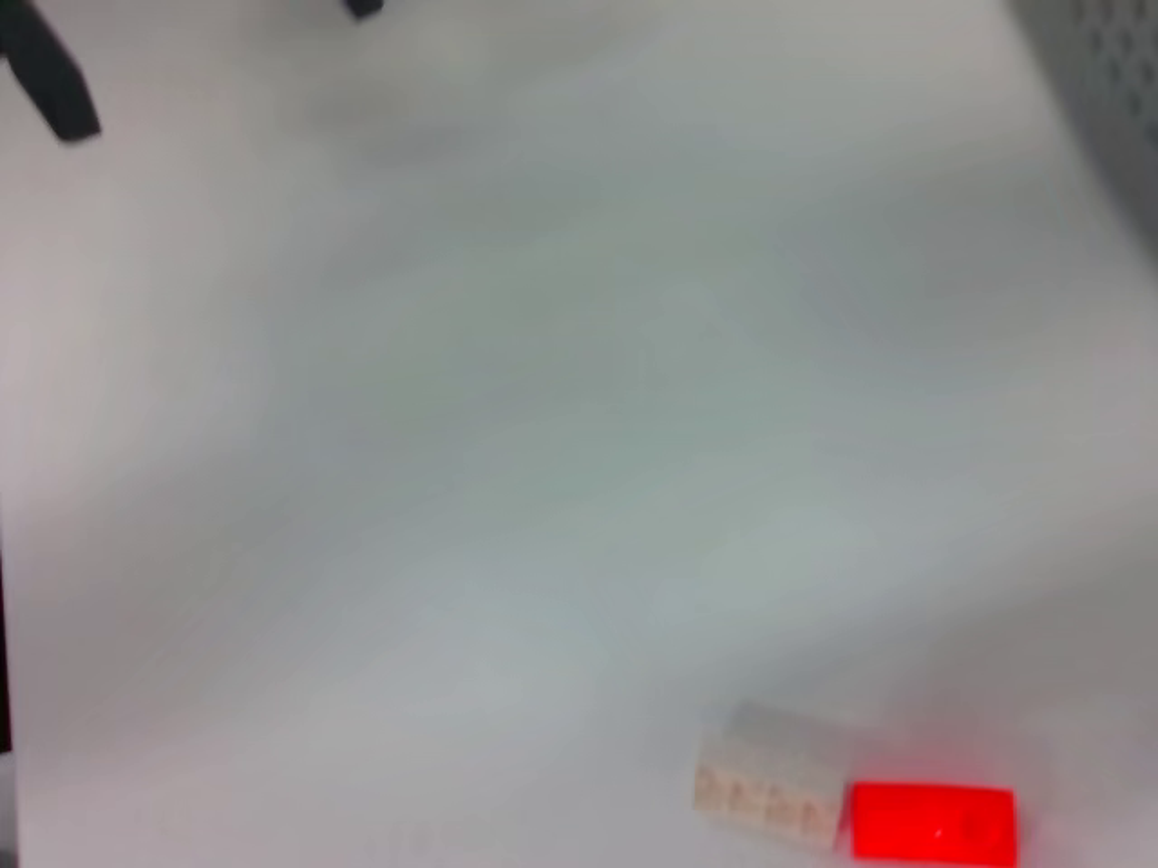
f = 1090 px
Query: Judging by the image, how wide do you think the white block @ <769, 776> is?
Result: The white block @ <769, 776>: about 1.2 inches.
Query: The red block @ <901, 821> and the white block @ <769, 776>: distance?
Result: They're about 1.1 inches apart.
